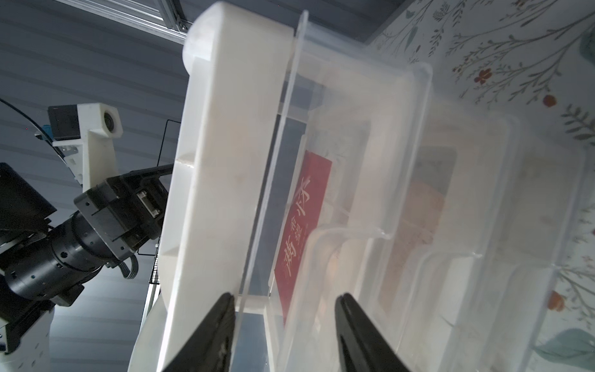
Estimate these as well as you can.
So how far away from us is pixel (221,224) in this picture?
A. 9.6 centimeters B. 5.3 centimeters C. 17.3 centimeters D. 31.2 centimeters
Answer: A
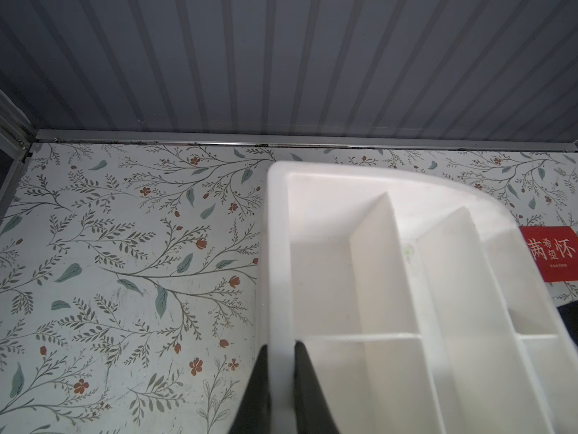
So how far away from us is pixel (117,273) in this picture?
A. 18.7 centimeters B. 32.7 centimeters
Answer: B
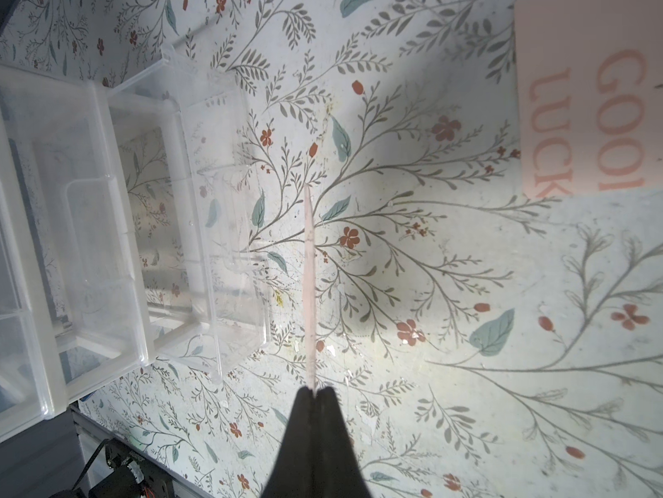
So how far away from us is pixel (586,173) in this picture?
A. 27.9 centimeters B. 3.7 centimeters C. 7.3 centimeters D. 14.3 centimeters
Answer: D
